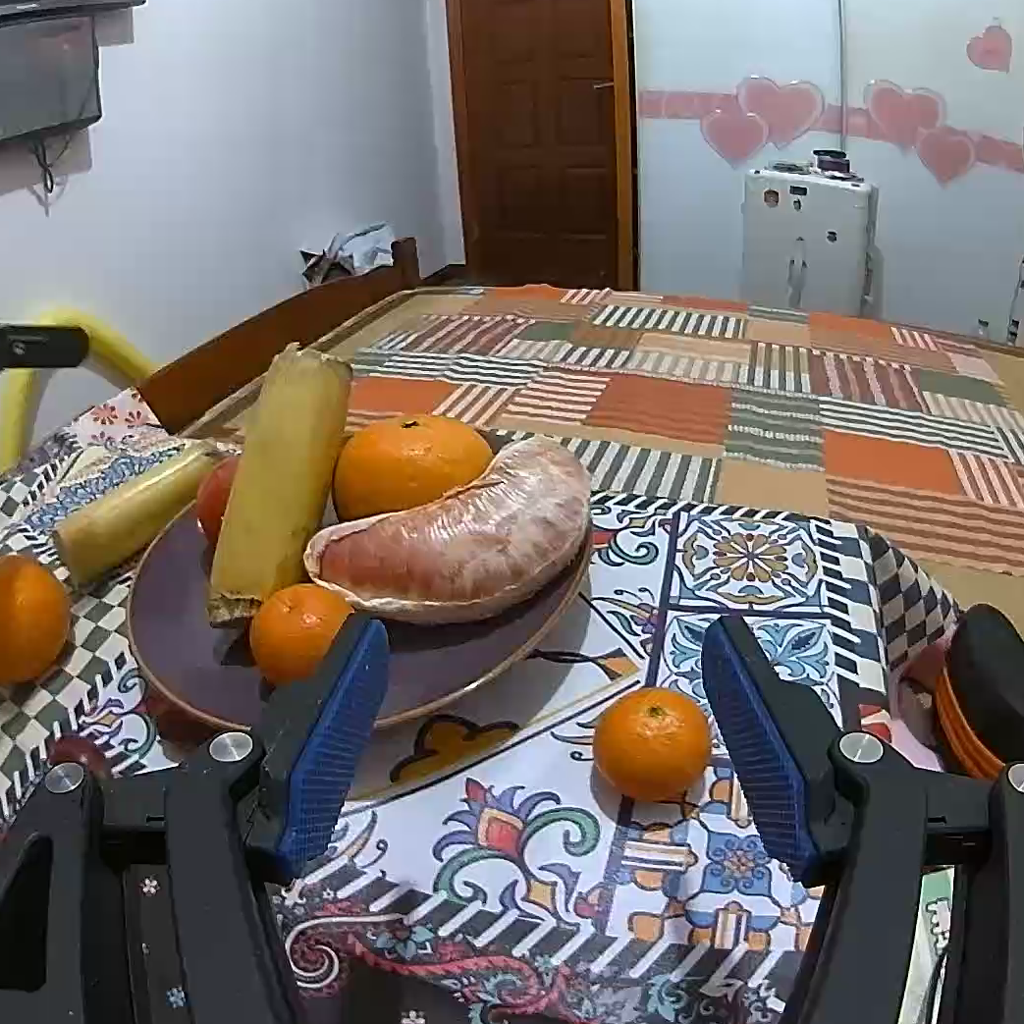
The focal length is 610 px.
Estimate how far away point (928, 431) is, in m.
0.720
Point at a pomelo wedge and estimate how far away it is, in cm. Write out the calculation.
Pixel: (461, 546)
Opposite edges: (437, 499), (491, 617)
Apparent size = sqrt((491 - 437)^2 + (617 - 499)^2) = 130 px
True size ≈ 4.5 cm
Distance from the camera = focal length * true size / apparent size = 610 * 4.5 / 130 = 21.1 cm
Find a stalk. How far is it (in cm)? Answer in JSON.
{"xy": [133, 507], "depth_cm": 26.8}
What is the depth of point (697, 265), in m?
1.974
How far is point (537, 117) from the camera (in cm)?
238.6
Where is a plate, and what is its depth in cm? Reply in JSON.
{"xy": [461, 673], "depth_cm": 17.9}
